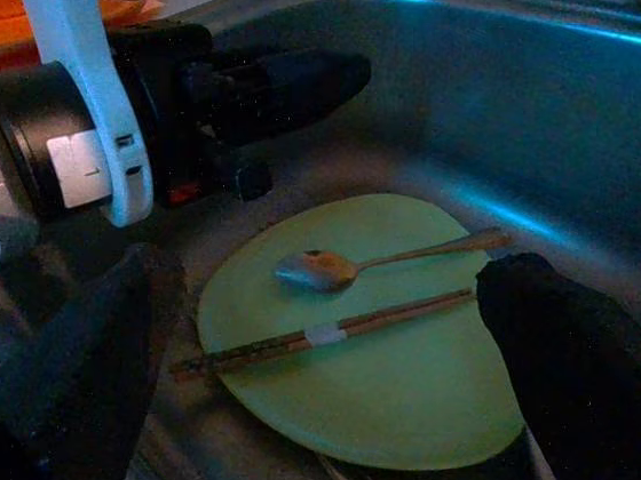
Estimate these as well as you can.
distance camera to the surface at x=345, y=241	36 cm
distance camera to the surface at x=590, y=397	7 cm
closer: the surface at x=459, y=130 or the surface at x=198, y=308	The surface at x=198, y=308
